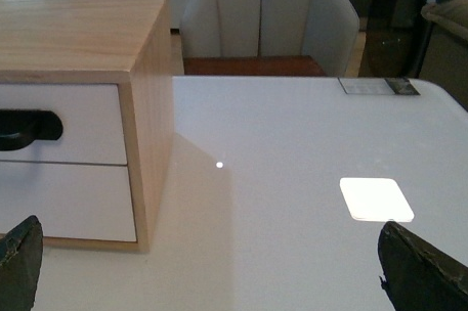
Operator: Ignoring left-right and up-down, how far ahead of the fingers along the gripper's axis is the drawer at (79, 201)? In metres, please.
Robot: 0.244 metres
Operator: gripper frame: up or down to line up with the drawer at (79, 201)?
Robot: Down
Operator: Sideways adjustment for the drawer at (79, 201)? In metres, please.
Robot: Left by 0.105 metres
